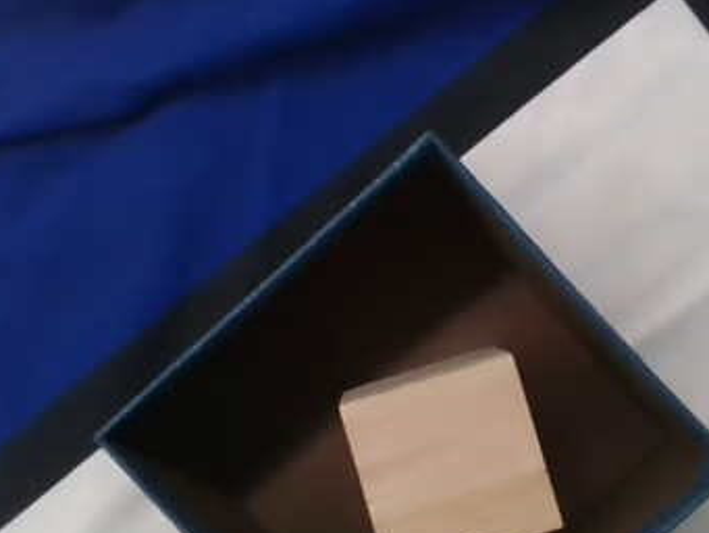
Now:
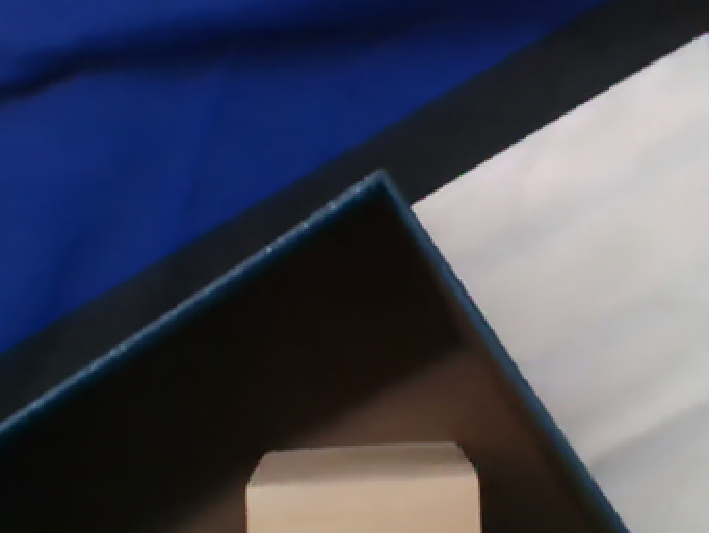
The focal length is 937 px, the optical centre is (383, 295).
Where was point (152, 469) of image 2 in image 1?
[275, 405]
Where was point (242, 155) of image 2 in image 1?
[310, 142]
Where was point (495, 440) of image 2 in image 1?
[549, 343]
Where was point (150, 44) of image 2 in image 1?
[226, 64]
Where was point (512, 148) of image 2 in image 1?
[528, 105]
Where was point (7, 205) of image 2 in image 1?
[129, 209]
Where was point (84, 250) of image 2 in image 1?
[195, 237]
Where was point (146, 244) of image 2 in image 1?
[244, 225]
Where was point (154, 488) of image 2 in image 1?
[279, 420]
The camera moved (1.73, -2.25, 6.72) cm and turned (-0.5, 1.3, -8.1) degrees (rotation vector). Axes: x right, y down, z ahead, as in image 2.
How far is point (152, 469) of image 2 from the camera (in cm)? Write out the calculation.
Match in image 1: (275, 405)
Lens distortion: small
Without the rotation = (275, 405) rotated by (0.5, -1.3, 8.1) degrees = (240, 379)
Disparity in y = 379 - 469 = -90 px
Pixels from centre = 379 - 295 = 84 px
Depth = (focal length * move down - pixels from centre * move ahead) / disparity = (937 * (-2.25) - 84 * 6.72) / (-90) = (-2108.25 - 564.48) / (-90) = -2672.73 / (-90) = 29.7 cm
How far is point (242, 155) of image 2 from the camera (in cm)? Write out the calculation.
Match in image 1: (310, 142)
Lens distortion: small
Without the rotation = (310, 142) rotated by (0.5, -1.3, 8.1) degrees = (311, 123)
Disparity in x = 311 - 242 = 69 px
Pixels from centre = 311 - 383 = -72 px
Depth = (focal length * move right - pixels from centre * move ahead) / disparity = (937 * 1.73 - (-72) * 6.72) / 69 = (1621.01 - (-483.84)) / 69 = 2104.85 / 69 = 30.5 cm
